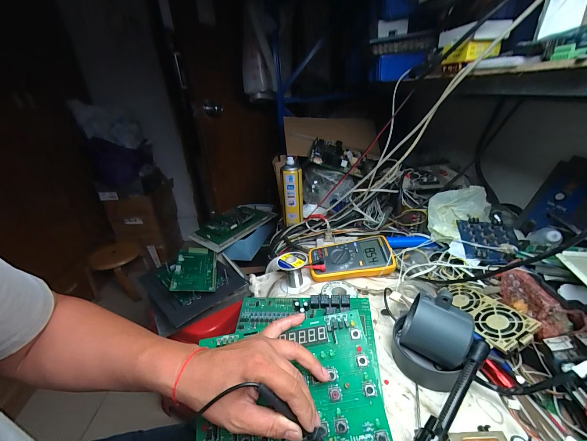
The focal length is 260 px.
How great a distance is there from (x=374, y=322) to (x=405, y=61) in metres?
0.688

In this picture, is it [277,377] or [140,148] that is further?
[140,148]

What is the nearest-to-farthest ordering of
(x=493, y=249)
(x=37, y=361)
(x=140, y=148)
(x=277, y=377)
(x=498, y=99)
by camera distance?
(x=277, y=377)
(x=37, y=361)
(x=493, y=249)
(x=498, y=99)
(x=140, y=148)

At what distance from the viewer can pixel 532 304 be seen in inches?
15.15

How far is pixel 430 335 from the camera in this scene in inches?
14.03

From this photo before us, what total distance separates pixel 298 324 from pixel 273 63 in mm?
1090

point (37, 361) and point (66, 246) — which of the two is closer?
point (37, 361)

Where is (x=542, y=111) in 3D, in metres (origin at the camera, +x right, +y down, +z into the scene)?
(0.525, -0.230, 0.556)

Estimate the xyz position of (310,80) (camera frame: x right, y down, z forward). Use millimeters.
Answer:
(69, -567, 1068)

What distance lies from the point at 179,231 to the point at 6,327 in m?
1.844

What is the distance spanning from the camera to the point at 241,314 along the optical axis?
1.537 feet

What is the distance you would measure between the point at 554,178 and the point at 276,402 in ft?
2.194

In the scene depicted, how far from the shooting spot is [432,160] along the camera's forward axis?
0.942 metres

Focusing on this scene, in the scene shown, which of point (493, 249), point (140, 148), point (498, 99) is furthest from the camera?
point (140, 148)

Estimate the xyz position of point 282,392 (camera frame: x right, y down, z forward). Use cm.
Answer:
(-1.1, 16.3, 25.0)

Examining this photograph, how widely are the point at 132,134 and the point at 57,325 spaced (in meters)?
1.472

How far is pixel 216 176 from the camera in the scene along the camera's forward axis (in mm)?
1338

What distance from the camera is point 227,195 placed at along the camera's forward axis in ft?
4.493

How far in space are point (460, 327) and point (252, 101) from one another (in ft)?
3.709

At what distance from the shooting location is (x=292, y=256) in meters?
0.554

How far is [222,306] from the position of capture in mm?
813

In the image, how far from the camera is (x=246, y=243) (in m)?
0.970

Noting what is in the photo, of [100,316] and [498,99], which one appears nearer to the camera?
[100,316]
